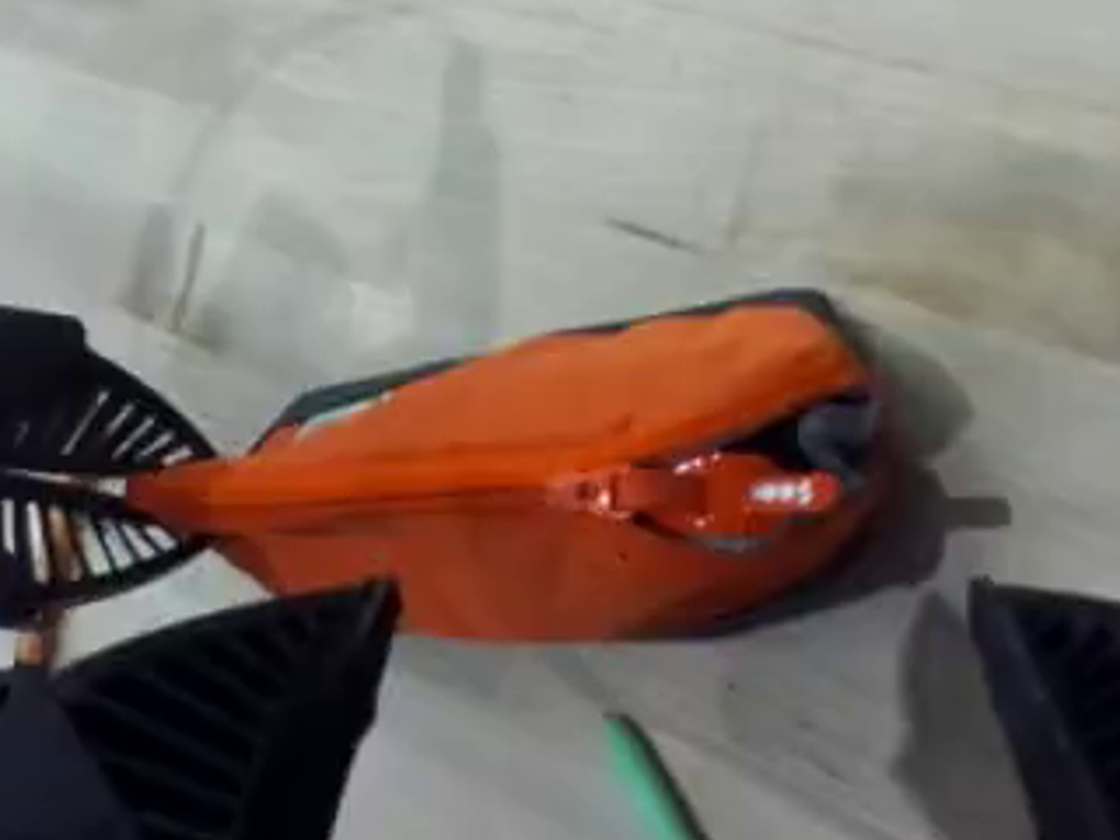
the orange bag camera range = 28.5 cm
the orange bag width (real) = 7.5 cm
